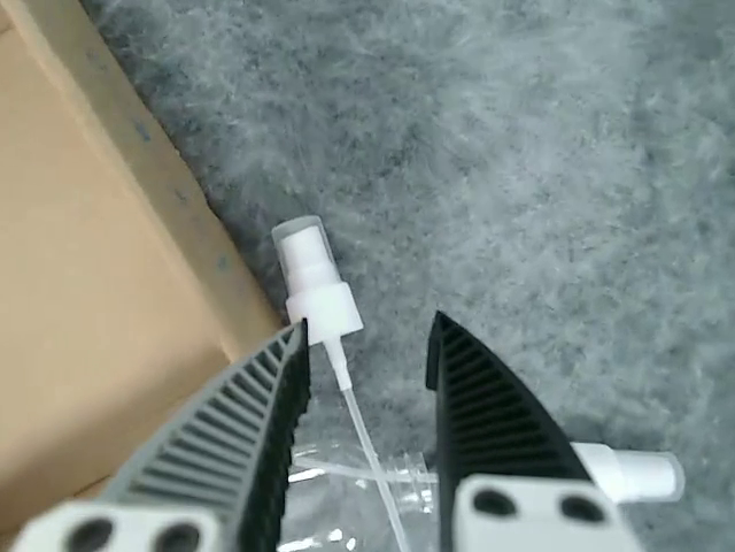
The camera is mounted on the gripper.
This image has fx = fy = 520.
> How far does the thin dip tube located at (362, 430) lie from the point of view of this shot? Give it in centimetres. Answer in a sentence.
The z-distance from the camera to the thin dip tube located at (362, 430) is 19.2 cm.
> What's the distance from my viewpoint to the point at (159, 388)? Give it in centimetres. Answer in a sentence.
The camera is separated from the point at (159, 388) by 18.8 cm.
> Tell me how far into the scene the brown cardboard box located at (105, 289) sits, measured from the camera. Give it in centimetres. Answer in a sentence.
The distance between the camera and the brown cardboard box located at (105, 289) comes out to 18.1 cm.
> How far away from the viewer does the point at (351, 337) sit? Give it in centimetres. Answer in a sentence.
The point at (351, 337) lies at roughly 18.5 cm from the camera.
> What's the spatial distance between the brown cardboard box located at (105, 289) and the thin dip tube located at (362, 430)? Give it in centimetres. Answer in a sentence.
The segment joining the brown cardboard box located at (105, 289) and the thin dip tube located at (362, 430) has a length of 10.4 cm.
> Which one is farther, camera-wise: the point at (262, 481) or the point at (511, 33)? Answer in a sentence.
When the point at (262, 481) and the point at (511, 33) are compared by camera distance, the farther is the point at (511, 33).
